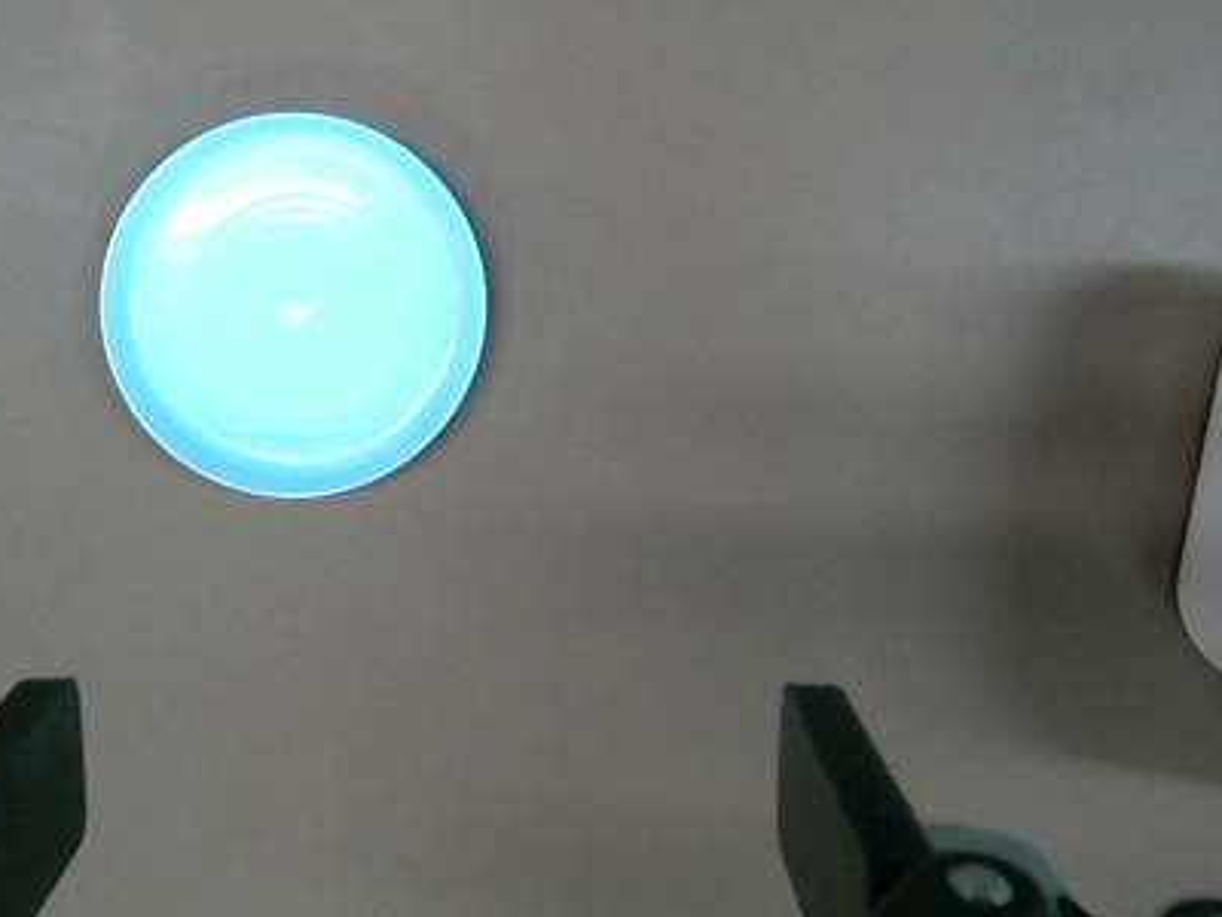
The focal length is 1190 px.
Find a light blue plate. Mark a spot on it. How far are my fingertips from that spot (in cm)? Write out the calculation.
Where the fingertips would meet: at (430, 751), depth ≈ 16.4 cm
Light blue plate: at (294, 288), depth ≈ 58.2 cm
Forward = object depth − fingertip depth = 58.2 − 16.4 = 41.8 cm
Right of the fingertips ≈ -9.3 cm
Down from the fingertips ≈ -6.9 cm
Distance = √(forward² + right² + down²) = √(41.8² + (-9.3)² + (-6.9)²) = 43.4 cm
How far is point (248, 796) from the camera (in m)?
0.593
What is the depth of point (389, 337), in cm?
58.3
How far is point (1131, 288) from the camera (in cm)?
59.8
